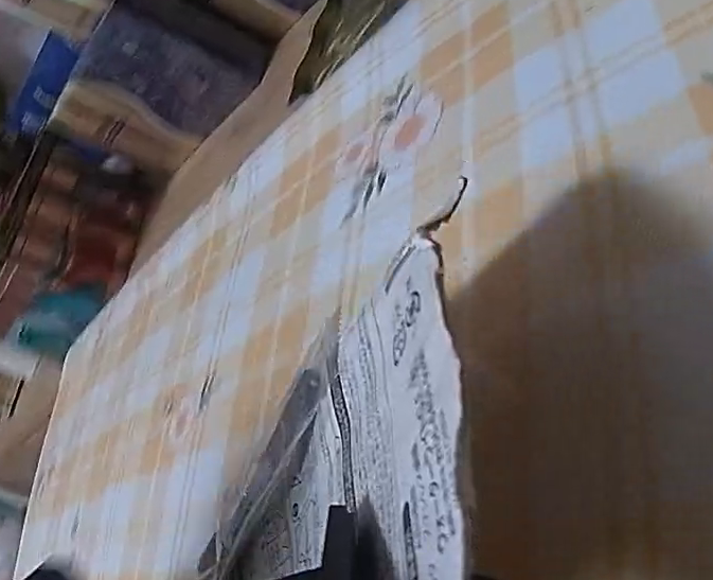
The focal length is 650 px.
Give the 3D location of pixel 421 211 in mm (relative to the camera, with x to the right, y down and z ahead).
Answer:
(22, -27, 224)

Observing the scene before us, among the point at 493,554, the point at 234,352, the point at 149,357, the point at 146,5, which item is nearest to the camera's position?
the point at 493,554

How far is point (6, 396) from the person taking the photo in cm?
122.1

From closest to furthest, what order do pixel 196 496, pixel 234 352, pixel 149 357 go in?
pixel 196 496, pixel 234 352, pixel 149 357

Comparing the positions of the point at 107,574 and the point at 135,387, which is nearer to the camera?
the point at 107,574

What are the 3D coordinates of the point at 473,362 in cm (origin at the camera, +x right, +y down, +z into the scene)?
(3.1, 1.9, 17.0)

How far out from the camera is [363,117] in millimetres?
298

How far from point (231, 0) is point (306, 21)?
0.079 meters

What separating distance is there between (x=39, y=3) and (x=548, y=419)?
64.9 cm

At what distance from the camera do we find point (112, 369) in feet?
1.563

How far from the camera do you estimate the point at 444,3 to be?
0.286 meters

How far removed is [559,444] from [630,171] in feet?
0.235

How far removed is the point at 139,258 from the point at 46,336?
16.8 centimetres

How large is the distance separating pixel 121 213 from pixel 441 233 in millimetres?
640

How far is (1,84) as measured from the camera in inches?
35.17

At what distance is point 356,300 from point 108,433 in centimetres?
27.0

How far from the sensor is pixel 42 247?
671 millimetres

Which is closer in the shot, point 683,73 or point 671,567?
point 671,567

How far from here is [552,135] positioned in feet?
0.608

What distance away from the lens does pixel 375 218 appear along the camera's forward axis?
246 millimetres

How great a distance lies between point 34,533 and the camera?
0.507 metres

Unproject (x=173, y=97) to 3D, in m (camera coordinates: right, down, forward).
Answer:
(-0.185, -0.199, 0.627)

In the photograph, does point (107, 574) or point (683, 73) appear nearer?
point (683, 73)
